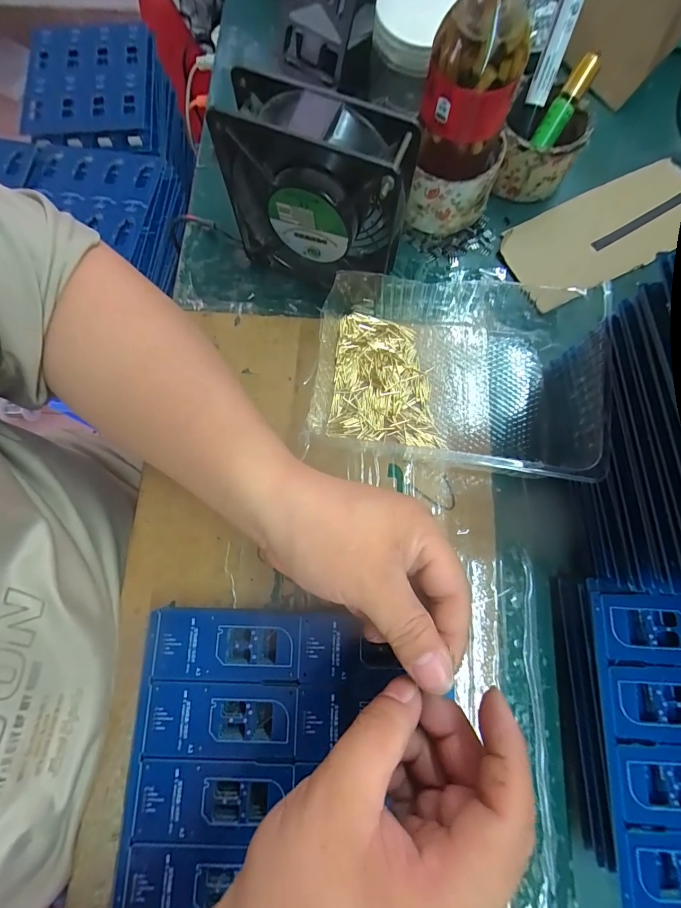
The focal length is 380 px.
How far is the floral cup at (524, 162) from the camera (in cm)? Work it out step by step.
Edge pixels: (558, 84), (522, 203)
Physical size: about 10.7 cm
Size in the image = sqrt((558 - 522)^2 + (203 - 84)^2) = 124 px
Depth = focal length * physical size / size in the image = 380 * 10.7 / 124 = 32.8 cm
